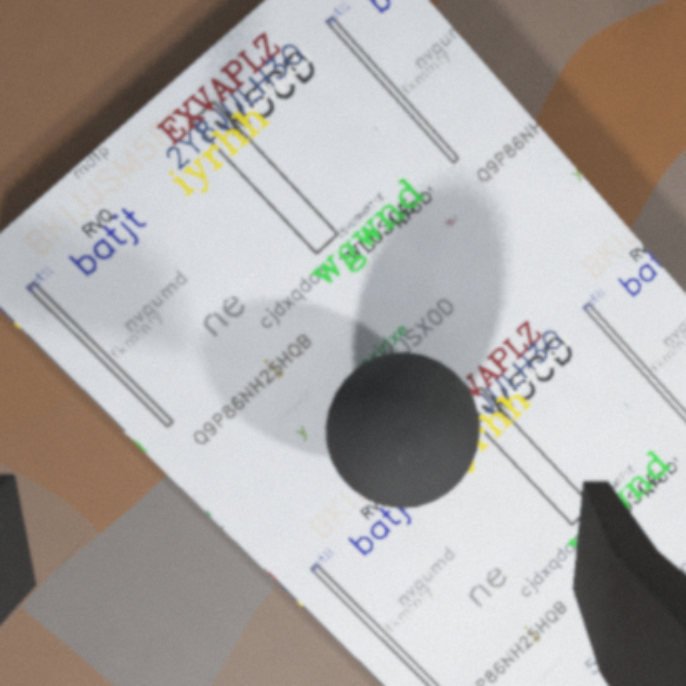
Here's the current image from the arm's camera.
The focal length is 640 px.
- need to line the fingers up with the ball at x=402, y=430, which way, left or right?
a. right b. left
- a
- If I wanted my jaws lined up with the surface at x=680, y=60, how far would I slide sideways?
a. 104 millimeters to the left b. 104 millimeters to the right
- b
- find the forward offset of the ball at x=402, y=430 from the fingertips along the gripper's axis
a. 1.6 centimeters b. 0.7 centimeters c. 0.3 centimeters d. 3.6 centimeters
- d
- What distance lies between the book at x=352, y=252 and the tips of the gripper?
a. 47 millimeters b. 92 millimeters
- b
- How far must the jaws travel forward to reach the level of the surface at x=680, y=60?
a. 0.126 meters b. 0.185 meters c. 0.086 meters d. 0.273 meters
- a
